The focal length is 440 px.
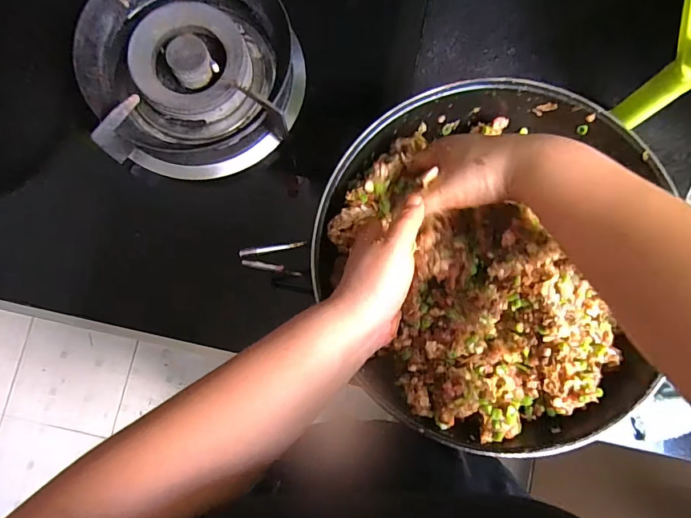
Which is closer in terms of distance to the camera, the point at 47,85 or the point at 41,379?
the point at 47,85

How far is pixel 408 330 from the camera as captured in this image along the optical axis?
0.37 meters

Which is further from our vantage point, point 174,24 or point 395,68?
point 395,68

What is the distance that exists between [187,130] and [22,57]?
13.46 inches

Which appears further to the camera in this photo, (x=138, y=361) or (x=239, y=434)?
(x=138, y=361)

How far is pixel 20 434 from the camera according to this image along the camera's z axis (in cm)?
116.8

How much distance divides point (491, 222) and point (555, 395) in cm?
15.1

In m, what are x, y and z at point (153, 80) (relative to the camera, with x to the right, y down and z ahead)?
(-0.193, -0.179, 0.452)

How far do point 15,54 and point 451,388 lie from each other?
2.300 feet

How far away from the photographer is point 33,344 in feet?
3.97

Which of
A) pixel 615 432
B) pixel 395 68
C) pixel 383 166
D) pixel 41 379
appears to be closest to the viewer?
pixel 383 166

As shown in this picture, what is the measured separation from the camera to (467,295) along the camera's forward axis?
35.5cm

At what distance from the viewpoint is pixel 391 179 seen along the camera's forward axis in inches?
14.76

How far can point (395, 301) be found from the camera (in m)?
0.30

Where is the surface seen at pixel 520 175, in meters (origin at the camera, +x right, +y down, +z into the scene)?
(0.118, -0.055, 0.299)

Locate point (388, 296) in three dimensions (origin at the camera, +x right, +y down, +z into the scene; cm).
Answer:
(3.0, 2.6, 29.8)

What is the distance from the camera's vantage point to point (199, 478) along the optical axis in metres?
0.24

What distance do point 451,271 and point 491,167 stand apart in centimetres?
8.4

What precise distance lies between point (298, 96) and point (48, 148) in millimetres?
432

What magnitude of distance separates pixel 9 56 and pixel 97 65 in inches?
9.99

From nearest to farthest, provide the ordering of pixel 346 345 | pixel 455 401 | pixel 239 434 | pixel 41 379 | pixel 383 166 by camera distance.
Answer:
1. pixel 239 434
2. pixel 346 345
3. pixel 455 401
4. pixel 383 166
5. pixel 41 379

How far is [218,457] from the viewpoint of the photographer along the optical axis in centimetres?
24.7

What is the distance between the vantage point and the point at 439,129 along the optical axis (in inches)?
16.68
